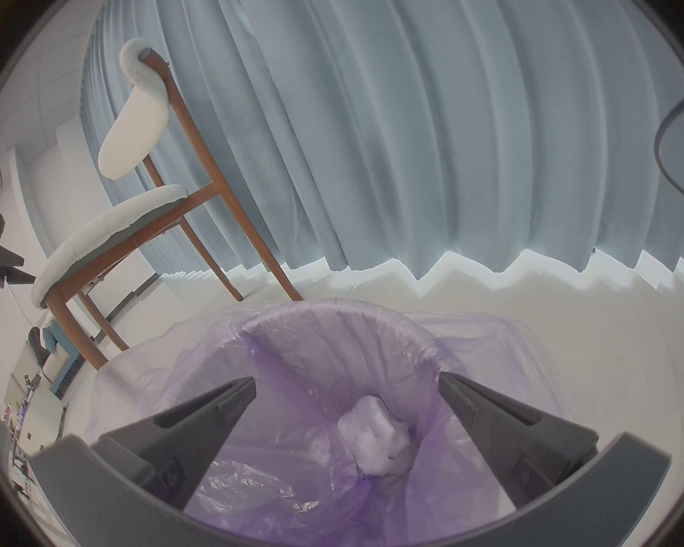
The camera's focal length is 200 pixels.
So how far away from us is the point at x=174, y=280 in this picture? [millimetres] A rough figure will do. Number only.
1610
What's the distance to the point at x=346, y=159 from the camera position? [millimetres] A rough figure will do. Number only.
424
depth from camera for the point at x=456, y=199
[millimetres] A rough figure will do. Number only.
402
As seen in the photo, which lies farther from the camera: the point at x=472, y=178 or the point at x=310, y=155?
point at x=310, y=155
